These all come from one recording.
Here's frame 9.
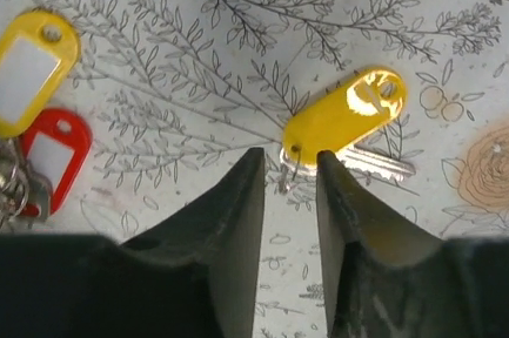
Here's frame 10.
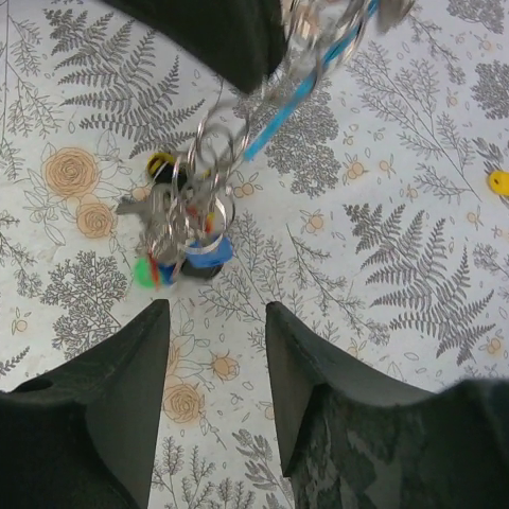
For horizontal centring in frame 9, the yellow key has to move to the right.
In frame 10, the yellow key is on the right.
